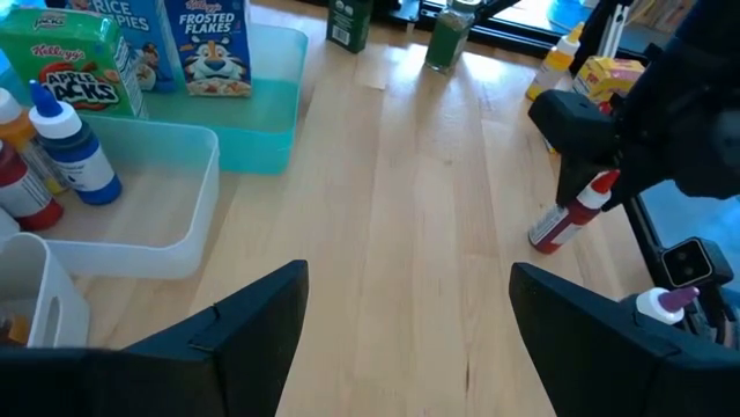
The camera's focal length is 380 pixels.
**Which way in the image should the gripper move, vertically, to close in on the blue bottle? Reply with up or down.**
up

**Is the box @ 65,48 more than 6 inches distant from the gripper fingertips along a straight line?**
yep

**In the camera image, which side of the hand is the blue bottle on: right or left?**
left

